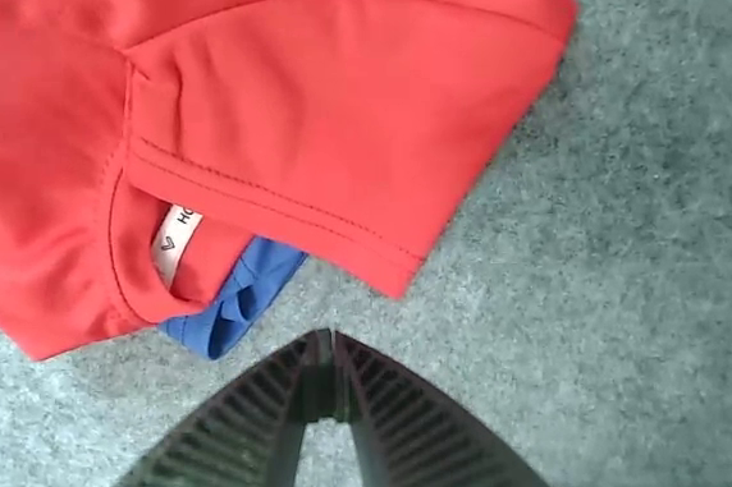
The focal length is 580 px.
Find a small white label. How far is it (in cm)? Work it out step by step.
Location: (182, 220)
Edge pixels: (155, 237), (184, 251)
Size in the image = sqrt((184 - 155)^2 + (251 - 237)^2) = 32 px
Physical size ≈ 1.0 cm
Distance from the camera = focal length * physical size / size in the image = 580 * 1.0 / 32 = 18.1 cm
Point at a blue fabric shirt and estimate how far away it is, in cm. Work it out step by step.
Location: (268, 263)
Edge pixels: (185, 345), (291, 248)
Size in the image = sqrt((291 - 185)^2 + (345 - 248)^2) = 144 px
Physical size ≈ 5.3 cm
Distance from the camera = focal length * physical size / size in the image = 580 * 5.3 / 144 = 21.3 cm
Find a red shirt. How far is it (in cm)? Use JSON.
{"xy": [315, 92], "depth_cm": 17.5}
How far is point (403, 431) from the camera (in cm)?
9.8
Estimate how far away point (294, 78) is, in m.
0.17
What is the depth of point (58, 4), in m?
0.13
